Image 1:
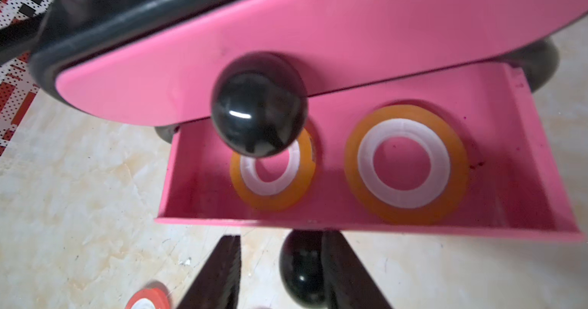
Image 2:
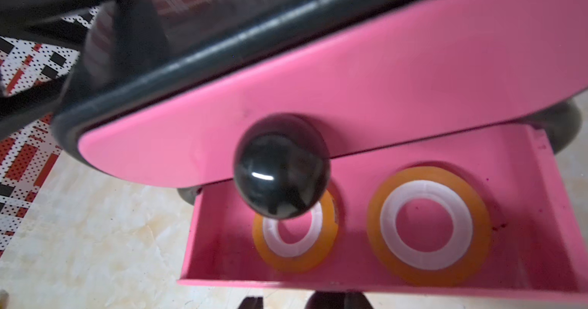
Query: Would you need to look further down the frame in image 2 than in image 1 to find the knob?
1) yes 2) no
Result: 1
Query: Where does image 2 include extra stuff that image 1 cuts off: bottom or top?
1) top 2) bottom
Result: 1
